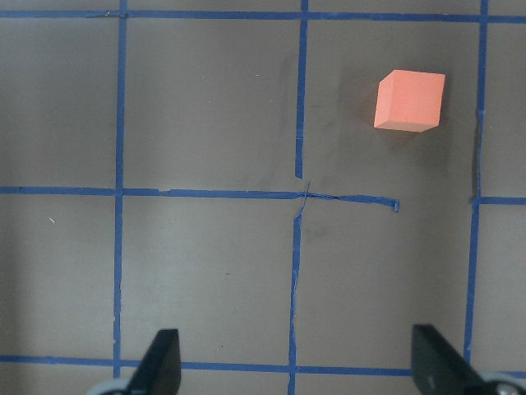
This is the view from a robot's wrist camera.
Query: Forward distance along the approach axis, fingertips to the orange block at (x=410, y=99) (mm)? A rough figure will do. Answer in a sentence.
Result: Along the gripper's pointing direction, the orange block at (x=410, y=99) lies ahead of the fingertips by 302 mm.
Query: Before grasping the orange block at (x=410, y=99), what lateral and vertical alignment move is needed (mm)? A rough figure will do. Answer in a sentence.
Result: Lining the jaws up with the orange block at (x=410, y=99) requires a translation of 155 mm to the right and 142 mm up.
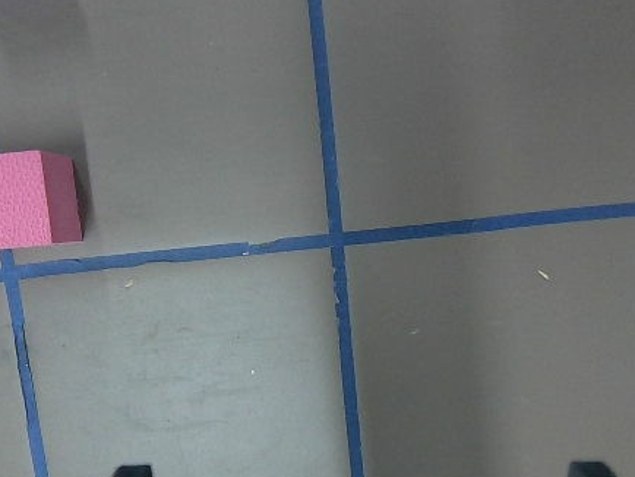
Query: Forward distance along the approach axis, fingertips to the pinkish-red block at (x=13, y=202) (mm)? A rough figure will do. Answer in a sentence.
Result: Along the gripper's pointing direction, the pinkish-red block at (x=13, y=202) lies ahead of the fingertips by 284 mm.
Query: Before grasping the pinkish-red block at (x=13, y=202), what lateral and vertical alignment move is needed (mm)? A rough figure will do. Answer in a sentence.
Result: Lining the jaws up with the pinkish-red block at (x=13, y=202) requires a translation of 205 mm to the left and 48 mm up.
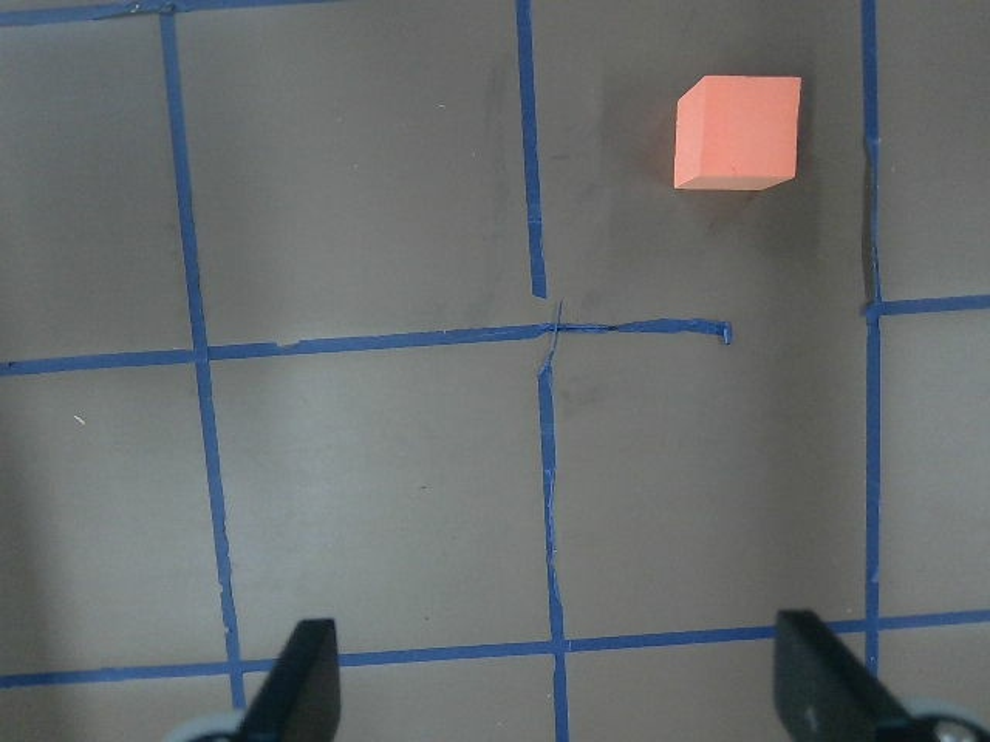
Query: Forward distance along the approach axis, fingertips to the orange block at (x=740, y=132) (mm)? A rough figure will do. Answer in a sentence.
Result: Along the gripper's pointing direction, the orange block at (x=740, y=132) lies ahead of the fingertips by 298 mm.
Query: Before grasping the orange block at (x=740, y=132), what lateral and vertical alignment move is needed (mm)? A rough figure will do. Answer in a sentence.
Result: Lining the jaws up with the orange block at (x=740, y=132) requires a translation of 133 mm to the right and 175 mm up.
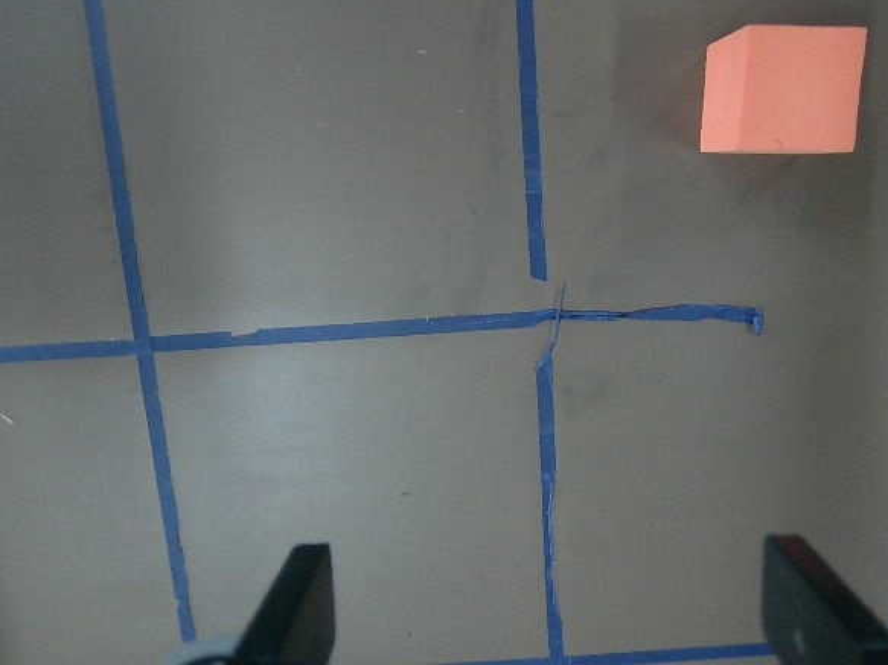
Query: Forward distance along the approach axis, fingertips to the orange block at (x=785, y=92) (mm)? A rough figure will do. Answer in a sentence.
Result: Along the gripper's pointing direction, the orange block at (x=785, y=92) lies ahead of the fingertips by 205 mm.
Query: Before grasping the orange block at (x=785, y=92), what lateral and vertical alignment move is needed (mm)? A rough figure will do. Answer in a sentence.
Result: Lining the jaws up with the orange block at (x=785, y=92) requires a translation of 131 mm to the right and 141 mm up.
